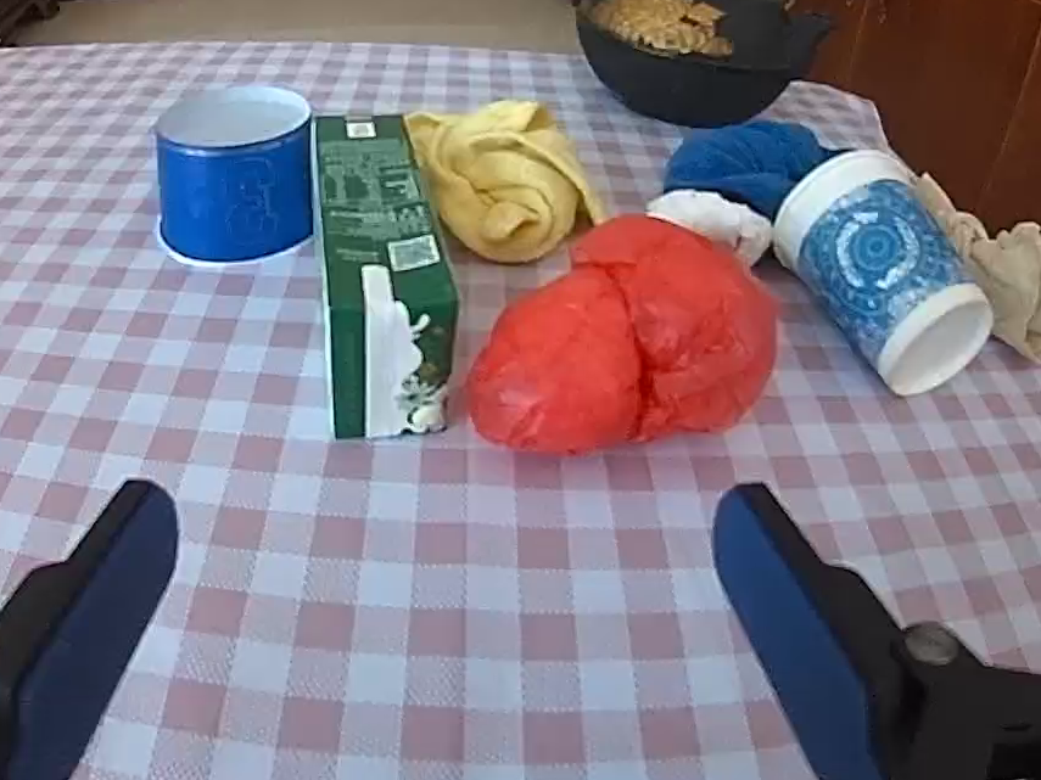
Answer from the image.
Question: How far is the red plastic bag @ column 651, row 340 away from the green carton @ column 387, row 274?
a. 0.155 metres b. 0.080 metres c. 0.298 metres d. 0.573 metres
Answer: b. 0.080 metres

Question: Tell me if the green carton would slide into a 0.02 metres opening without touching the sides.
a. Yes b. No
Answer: b. No

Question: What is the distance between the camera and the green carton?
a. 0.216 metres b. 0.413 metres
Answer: a. 0.216 metres

